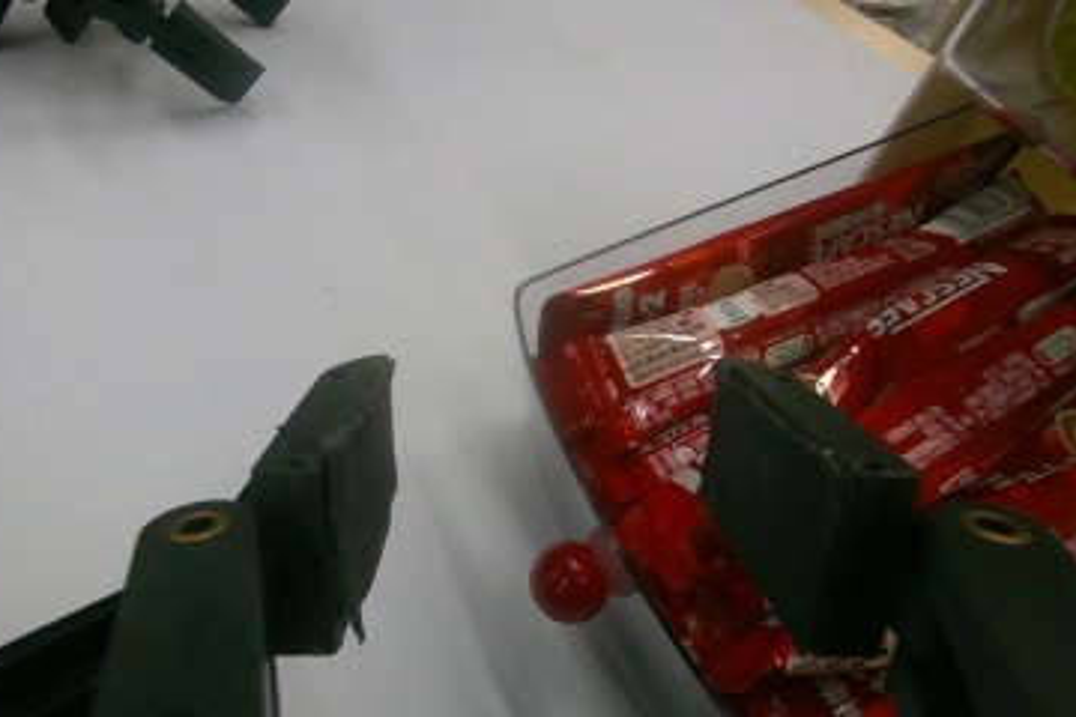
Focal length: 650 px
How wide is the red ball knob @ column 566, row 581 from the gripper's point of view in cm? 1.5 centimetres
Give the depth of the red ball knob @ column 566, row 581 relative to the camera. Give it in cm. 13.5 centimetres
